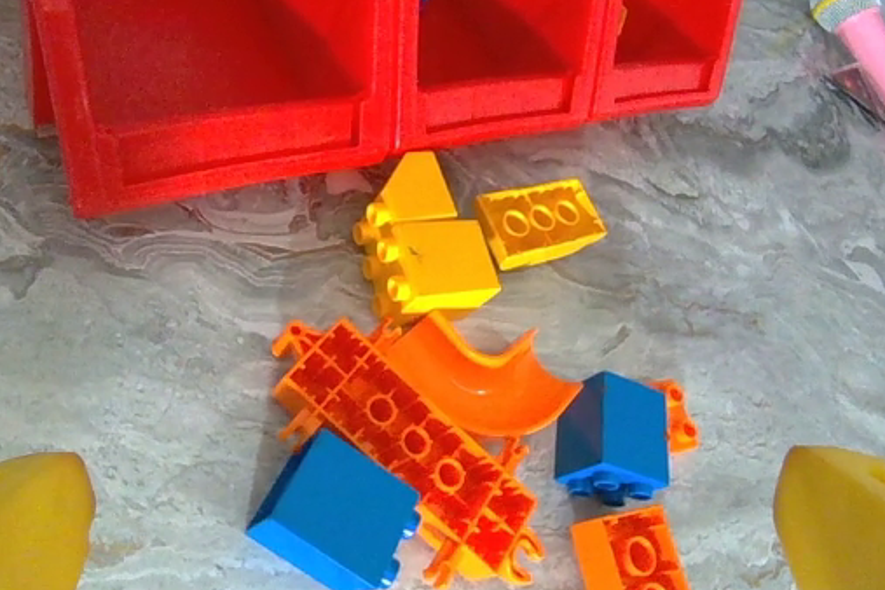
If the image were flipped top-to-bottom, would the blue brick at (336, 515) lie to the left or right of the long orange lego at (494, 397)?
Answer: left
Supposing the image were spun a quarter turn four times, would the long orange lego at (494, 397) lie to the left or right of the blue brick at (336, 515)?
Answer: right
